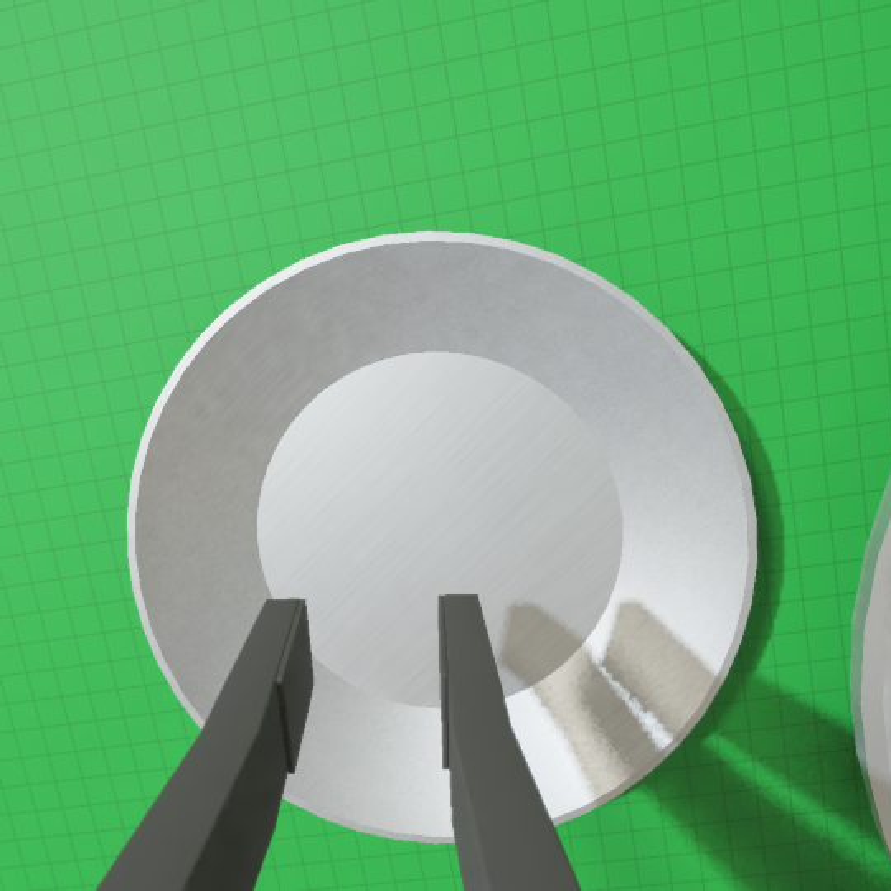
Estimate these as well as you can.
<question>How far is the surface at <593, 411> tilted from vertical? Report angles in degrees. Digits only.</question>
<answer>56</answer>
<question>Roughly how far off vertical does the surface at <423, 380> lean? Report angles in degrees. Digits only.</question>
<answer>90</answer>
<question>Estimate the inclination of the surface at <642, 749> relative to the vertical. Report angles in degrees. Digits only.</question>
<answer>49</answer>
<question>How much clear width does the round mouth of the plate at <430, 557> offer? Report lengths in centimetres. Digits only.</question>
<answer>14.1</answer>
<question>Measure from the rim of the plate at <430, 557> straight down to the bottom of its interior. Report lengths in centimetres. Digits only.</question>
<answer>1.7</answer>
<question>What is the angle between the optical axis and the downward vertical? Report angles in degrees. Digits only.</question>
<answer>9</answer>
